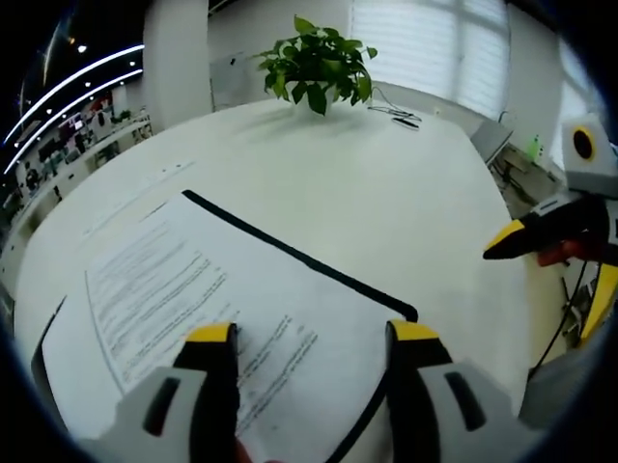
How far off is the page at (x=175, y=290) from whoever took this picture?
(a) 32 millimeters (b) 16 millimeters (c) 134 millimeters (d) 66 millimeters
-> (c) 134 millimeters
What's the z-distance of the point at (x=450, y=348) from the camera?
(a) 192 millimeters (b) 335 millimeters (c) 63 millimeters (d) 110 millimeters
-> (d) 110 millimeters
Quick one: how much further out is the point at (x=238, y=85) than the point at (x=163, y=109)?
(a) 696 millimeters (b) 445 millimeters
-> (a) 696 millimeters
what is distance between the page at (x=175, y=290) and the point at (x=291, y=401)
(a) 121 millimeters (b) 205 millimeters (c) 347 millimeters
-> (a) 121 millimeters
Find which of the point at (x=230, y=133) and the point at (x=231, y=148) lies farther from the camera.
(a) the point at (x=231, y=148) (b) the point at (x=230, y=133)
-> (b) the point at (x=230, y=133)
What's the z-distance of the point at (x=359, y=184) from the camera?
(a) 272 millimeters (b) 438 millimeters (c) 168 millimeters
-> (a) 272 millimeters
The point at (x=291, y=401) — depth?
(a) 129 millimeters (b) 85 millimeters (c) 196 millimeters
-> (b) 85 millimeters
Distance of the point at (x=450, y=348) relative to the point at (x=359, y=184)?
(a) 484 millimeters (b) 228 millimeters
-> (b) 228 millimeters
